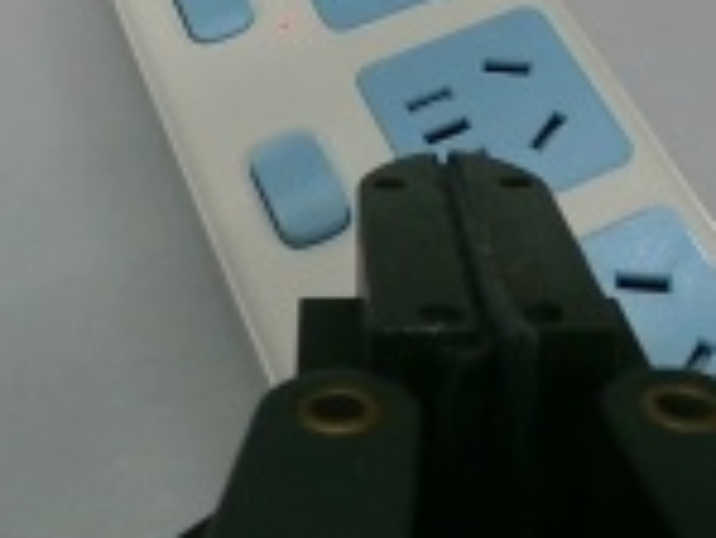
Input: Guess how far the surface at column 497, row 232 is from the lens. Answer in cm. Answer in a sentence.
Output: That's 9.6 cm.
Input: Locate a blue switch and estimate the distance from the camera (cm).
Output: column 300, row 184, 16.1 cm
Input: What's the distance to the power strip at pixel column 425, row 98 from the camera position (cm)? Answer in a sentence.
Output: Its depth is about 16.9 cm.
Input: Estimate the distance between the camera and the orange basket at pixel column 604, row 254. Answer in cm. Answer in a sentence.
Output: No orange basket in view, so I can't say.
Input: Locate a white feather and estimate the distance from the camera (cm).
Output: I can't answer that: there isn't a white feather in the photo.
